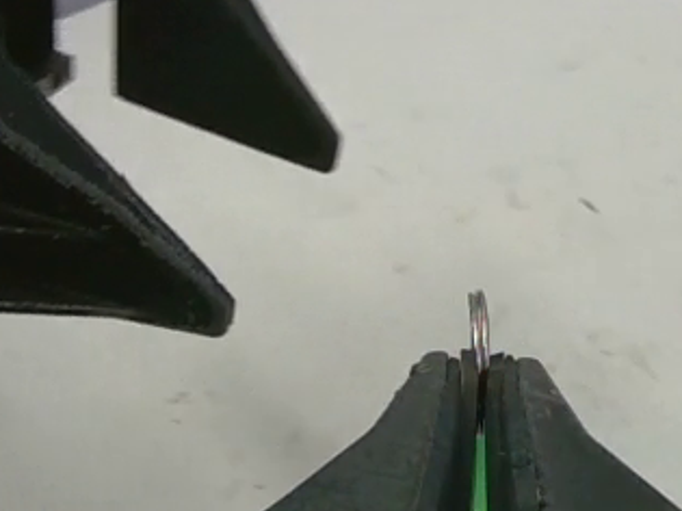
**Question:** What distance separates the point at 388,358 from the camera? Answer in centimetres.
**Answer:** approximately 47.0 centimetres

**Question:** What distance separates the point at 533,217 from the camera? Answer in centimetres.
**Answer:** approximately 51.4 centimetres

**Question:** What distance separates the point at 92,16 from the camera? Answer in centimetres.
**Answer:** approximately 72.8 centimetres

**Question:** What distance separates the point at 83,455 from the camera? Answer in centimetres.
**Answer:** approximately 46.8 centimetres

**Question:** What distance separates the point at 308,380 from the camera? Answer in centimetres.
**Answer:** approximately 47.1 centimetres

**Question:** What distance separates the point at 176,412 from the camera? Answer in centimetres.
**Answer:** approximately 47.4 centimetres

